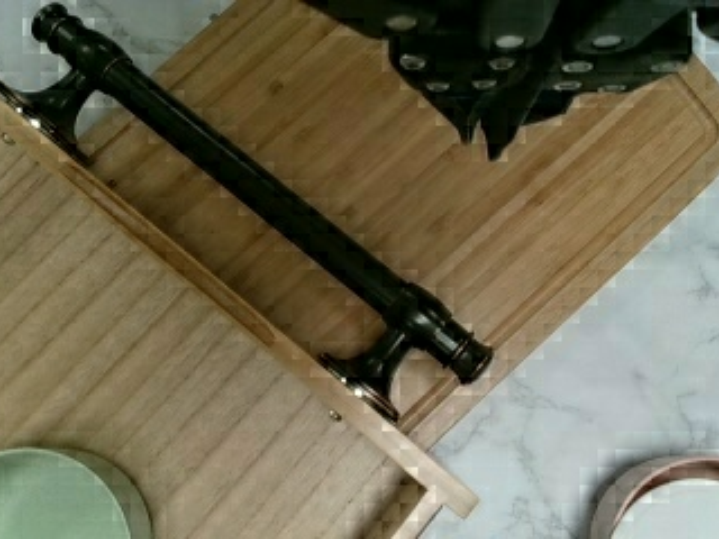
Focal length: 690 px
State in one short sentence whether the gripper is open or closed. The gripper looks closed, with its tips nearly together.
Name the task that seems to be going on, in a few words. Opening or closing a drawer
What is the distance between the camera and pixel (457, 313) (cm)? 42.6 centimeters
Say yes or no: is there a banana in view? No
Say the depth of pixel (686, 495). I need it in cm. 38.1 centimeters
Could you estimate how far the green bowl at (30, 499) is from the camera (cm)? 40.0 centimeters
For pixel (225, 113) and pixel (389, 342), which is farther from the camera? Pixel (225, 113)
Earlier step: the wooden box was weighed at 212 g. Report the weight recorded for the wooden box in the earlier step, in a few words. 212 g
